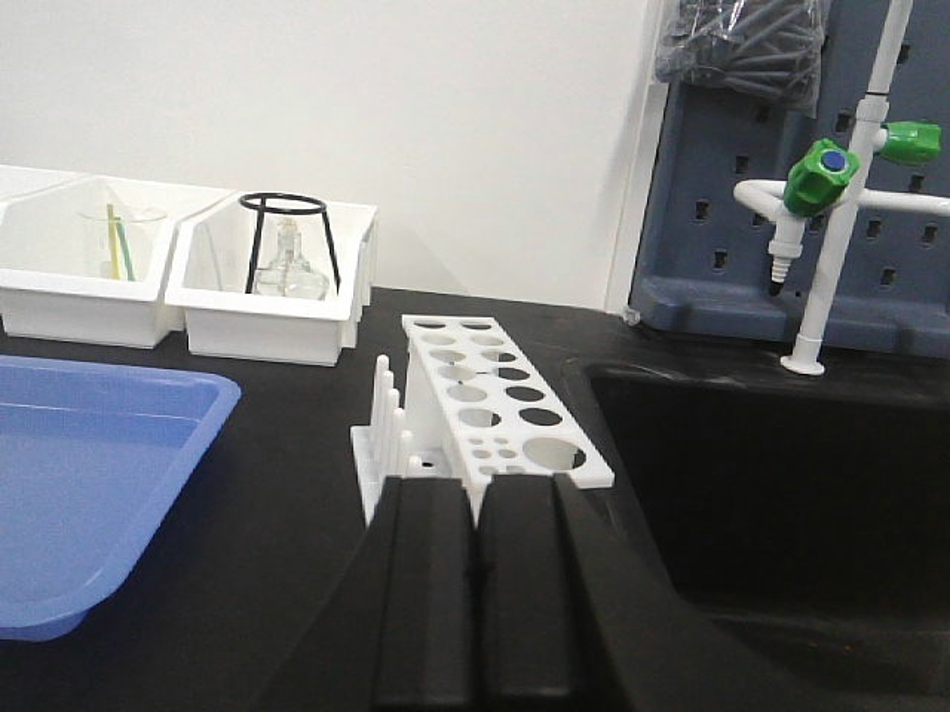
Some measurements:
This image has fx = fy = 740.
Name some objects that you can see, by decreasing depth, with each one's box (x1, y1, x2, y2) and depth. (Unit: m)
blue pegboard: [631, 0, 950, 357]; 0.892 m
black sink: [567, 344, 950, 709]; 0.786 m
clear plastic bag: [655, 0, 824, 116]; 0.751 m
black metal ring stand: [239, 193, 341, 294]; 0.716 m
white lab faucet: [733, 0, 950, 375]; 0.710 m
white plastic bin: [166, 194, 377, 365]; 0.693 m
white plastic bin: [0, 177, 230, 347]; 0.625 m
blue plastic tray: [0, 356, 240, 641]; 0.483 m
white test tube rack: [352, 316, 615, 522]; 0.395 m

